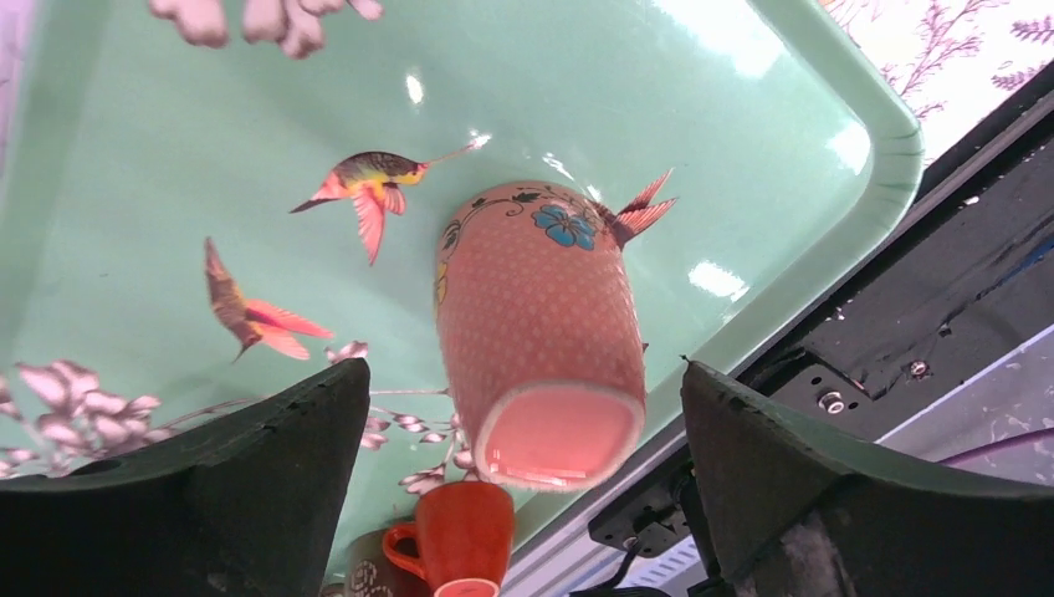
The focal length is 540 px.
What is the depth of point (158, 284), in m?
0.233
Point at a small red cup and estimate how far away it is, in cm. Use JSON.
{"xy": [462, 532], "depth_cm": 31.6}
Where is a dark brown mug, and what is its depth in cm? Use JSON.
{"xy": [363, 575], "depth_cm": 33.9}
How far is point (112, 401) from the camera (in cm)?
26.8
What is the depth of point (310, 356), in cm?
26.4
